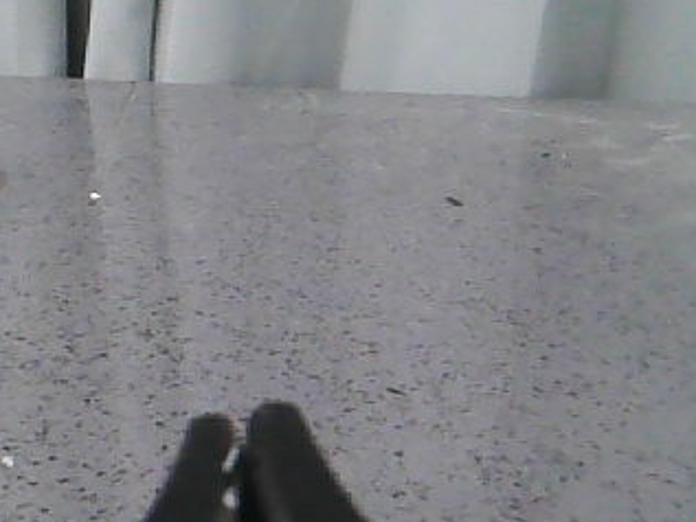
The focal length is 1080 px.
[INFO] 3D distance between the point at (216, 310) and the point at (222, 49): 0.309 m
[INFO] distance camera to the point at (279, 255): 0.424 m
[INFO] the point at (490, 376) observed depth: 0.350 m
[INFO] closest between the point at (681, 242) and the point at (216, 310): the point at (216, 310)
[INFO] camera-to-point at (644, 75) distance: 0.689 m
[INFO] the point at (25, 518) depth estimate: 0.264 m
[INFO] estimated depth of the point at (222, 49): 0.646 m
